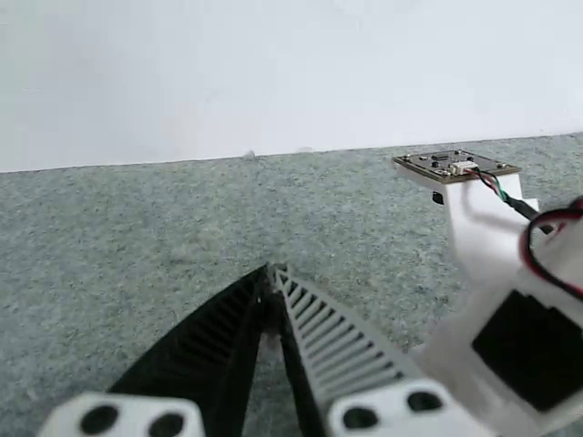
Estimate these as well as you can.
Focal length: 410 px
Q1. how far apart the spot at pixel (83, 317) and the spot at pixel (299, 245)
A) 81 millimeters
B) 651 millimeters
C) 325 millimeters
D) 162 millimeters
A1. D

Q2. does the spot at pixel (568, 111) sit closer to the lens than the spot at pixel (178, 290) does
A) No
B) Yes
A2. A

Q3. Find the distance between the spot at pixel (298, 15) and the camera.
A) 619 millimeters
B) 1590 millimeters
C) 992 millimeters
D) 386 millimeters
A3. D

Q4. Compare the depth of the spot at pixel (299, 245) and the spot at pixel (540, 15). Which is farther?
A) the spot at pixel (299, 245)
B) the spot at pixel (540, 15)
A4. B

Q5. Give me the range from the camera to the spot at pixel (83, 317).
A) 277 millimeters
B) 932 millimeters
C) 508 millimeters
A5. A

